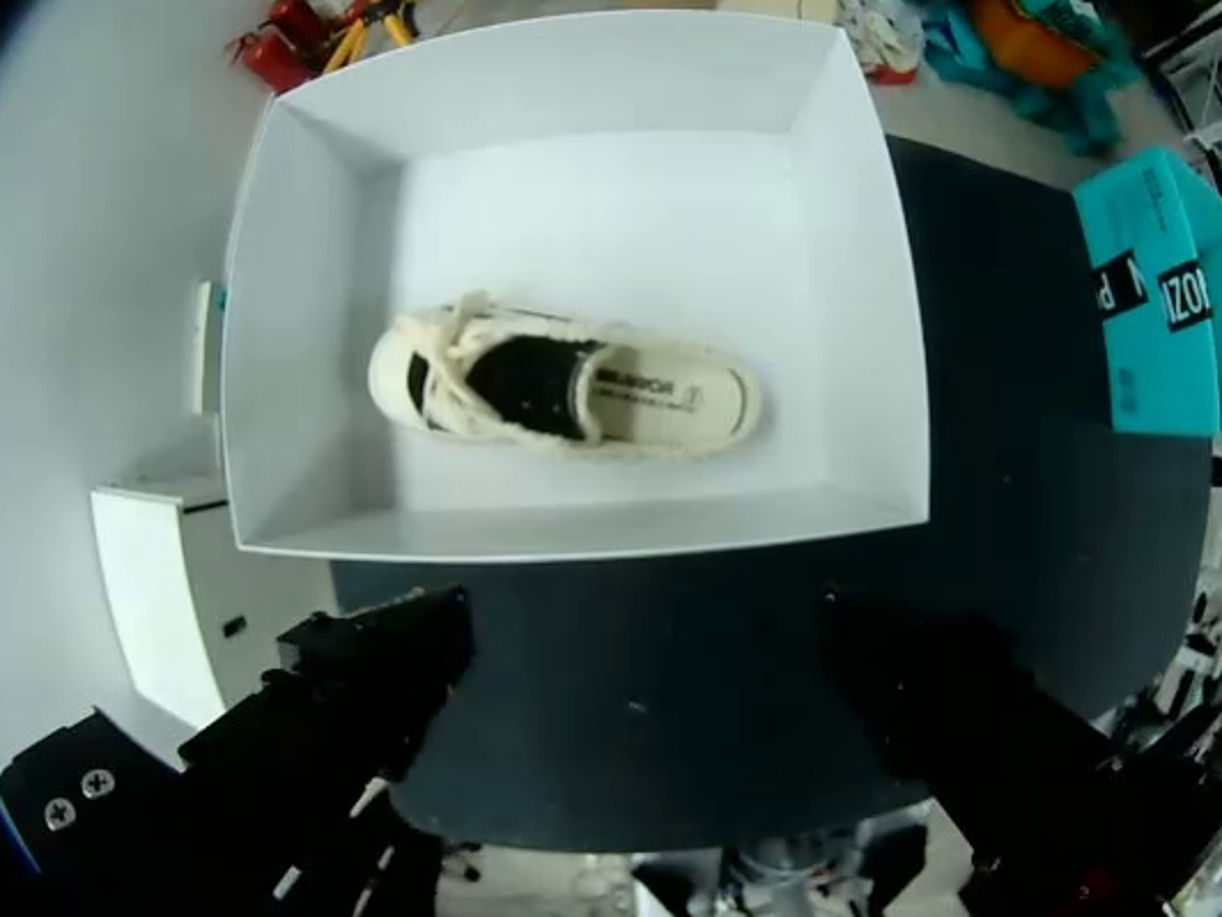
Cropping in from just one edge, from which edge, bottom or top, would the shoe survive longer than the white shoebox?
Top.
Suppose something hits the white shoebox on the side next to the shoe. Does the white shoebox move left or right in the image?
Right.
The arm nudges the shoe directly toward the white shoebox. In which image direction does the shoe move, left or right?
Right.
Suppose the gripper picks items starting from the bottom of the frame and working up. Which of the shoe or the white shoebox does it pick first?
The shoe.
